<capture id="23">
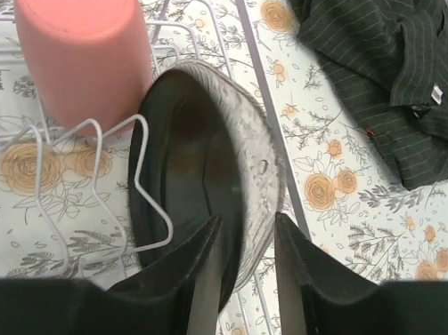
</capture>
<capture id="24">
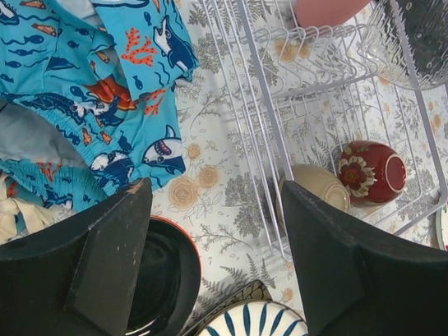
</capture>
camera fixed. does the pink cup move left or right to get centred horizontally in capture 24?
left
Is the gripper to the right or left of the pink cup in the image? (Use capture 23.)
right
